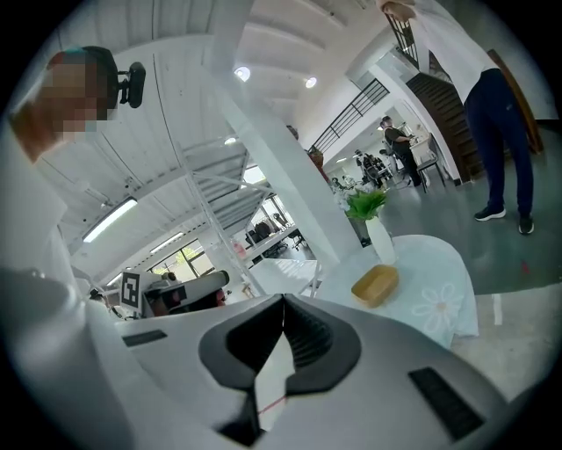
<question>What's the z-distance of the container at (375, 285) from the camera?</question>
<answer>~40.6 centimeters</answer>
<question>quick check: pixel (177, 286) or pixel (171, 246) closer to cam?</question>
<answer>pixel (177, 286)</answer>
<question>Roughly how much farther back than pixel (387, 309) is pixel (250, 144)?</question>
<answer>~51.2 centimeters</answer>
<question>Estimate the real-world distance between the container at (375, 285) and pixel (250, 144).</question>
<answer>~102.8 centimeters</answer>
